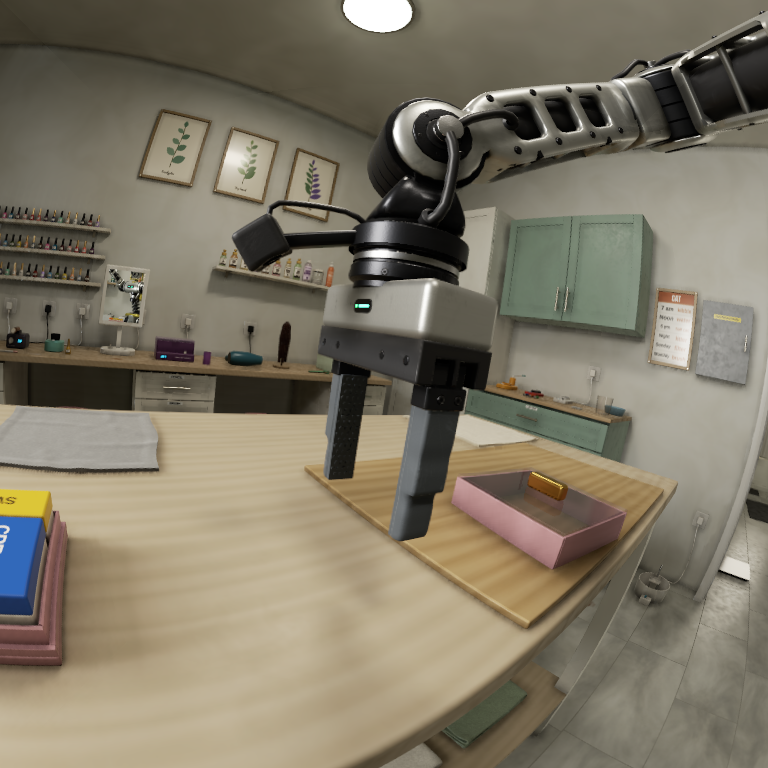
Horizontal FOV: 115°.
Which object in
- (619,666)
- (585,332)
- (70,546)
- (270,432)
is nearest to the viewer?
(70,546)

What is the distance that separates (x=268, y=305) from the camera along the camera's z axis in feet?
7.555

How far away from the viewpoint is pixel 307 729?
12.5 centimetres

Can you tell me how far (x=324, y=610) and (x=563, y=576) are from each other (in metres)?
0.203

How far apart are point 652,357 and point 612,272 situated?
529 millimetres

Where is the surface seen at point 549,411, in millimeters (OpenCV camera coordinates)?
(862, 143, 1860)

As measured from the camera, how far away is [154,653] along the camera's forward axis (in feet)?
0.471

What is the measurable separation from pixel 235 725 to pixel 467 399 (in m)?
2.258

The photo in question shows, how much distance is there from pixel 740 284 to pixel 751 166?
74.5 centimetres

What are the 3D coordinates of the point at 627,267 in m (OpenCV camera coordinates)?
(1.296, -0.620, 1.683)

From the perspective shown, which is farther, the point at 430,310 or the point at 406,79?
the point at 406,79

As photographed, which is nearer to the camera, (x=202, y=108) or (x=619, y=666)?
(x=619, y=666)

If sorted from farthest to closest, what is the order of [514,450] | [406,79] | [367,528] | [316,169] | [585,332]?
[316,169] → [585,332] → [406,79] → [514,450] → [367,528]

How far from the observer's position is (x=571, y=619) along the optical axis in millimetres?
249

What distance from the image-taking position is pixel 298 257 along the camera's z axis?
7.734ft

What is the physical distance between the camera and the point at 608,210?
77.32 inches

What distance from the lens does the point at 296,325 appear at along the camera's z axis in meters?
2.451

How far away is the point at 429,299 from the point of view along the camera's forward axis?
16.1 centimetres

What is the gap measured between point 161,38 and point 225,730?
2.612 metres

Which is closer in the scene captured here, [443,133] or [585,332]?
[443,133]

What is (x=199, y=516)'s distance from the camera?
0.303 metres

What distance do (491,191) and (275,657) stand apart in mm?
3177

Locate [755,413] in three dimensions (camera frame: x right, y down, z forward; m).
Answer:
(1.893, 0.150, 1.287)
